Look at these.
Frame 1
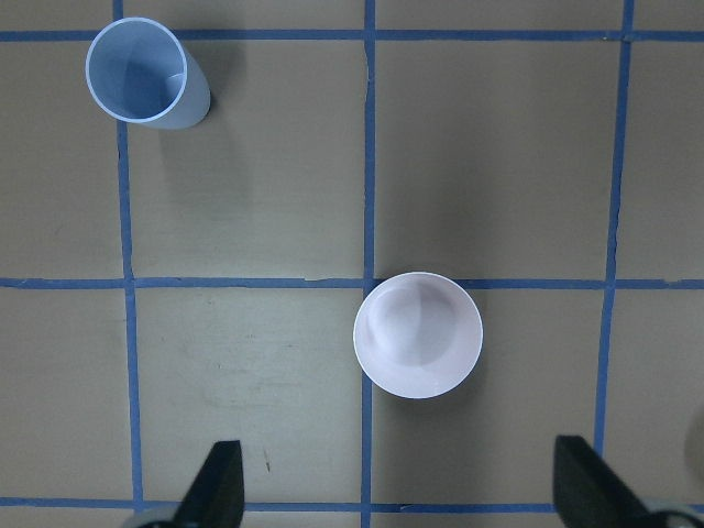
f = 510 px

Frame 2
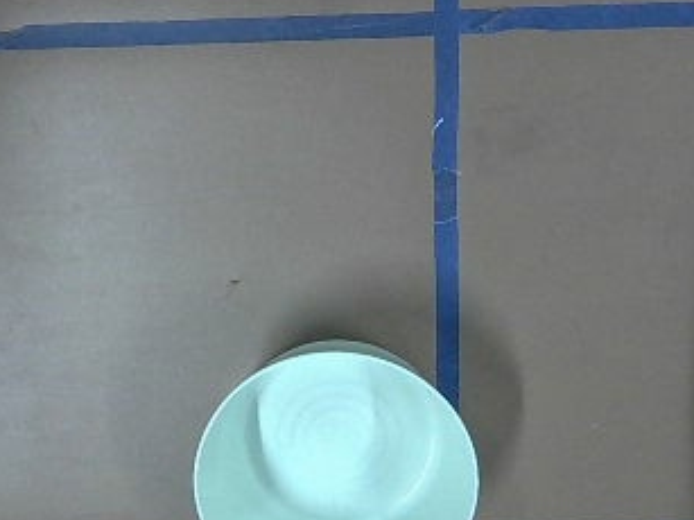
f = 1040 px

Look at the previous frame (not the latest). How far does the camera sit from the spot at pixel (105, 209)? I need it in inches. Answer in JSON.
{"value_in": 19.8}
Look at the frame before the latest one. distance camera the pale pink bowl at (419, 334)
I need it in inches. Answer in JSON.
{"value_in": 20.1}
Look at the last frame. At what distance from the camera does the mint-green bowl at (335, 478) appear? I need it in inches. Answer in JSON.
{"value_in": 19.1}
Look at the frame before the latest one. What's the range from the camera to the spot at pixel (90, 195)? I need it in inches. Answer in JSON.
{"value_in": 19.8}
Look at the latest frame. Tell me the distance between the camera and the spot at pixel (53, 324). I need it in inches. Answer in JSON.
{"value_in": 18.5}
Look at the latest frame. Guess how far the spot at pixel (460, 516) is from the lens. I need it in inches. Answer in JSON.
{"value_in": 17.6}
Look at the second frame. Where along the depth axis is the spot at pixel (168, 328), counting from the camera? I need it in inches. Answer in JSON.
{"value_in": 18.4}
